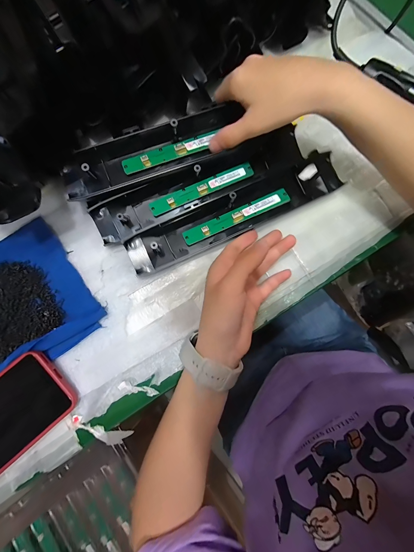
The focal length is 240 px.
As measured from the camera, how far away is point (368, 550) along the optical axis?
0.153m

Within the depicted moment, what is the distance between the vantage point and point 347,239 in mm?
297

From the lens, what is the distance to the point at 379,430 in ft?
0.703

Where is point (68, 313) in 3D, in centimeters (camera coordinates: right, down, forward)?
(-16.3, 4.4, 28.1)

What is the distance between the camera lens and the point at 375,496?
172 mm

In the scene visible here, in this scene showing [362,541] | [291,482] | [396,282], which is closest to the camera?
[362,541]

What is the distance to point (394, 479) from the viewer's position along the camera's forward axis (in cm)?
16.9

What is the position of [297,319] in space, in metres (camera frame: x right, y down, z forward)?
(0.174, 0.083, 0.458)

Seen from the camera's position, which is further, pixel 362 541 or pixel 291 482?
pixel 291 482

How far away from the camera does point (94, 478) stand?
1.477ft

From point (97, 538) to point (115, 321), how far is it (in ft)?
1.530

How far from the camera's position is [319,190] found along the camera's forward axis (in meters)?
0.304

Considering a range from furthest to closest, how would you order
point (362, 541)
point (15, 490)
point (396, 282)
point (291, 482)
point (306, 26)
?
point (396, 282) > point (306, 26) > point (15, 490) > point (291, 482) > point (362, 541)

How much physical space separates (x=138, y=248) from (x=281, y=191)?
0.191 m

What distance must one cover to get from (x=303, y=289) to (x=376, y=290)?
0.820 m

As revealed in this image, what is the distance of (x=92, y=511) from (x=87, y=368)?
15.14 inches

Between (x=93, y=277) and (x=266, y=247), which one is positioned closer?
(x=266, y=247)

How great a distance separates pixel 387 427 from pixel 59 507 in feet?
1.844

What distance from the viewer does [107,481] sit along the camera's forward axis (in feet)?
1.497

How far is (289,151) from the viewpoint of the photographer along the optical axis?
31.1cm

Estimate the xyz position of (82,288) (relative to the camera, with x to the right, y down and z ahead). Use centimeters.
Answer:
(-15.0, 1.6, 28.8)

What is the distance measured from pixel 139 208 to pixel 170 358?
0.619 ft

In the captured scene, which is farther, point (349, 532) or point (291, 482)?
point (291, 482)
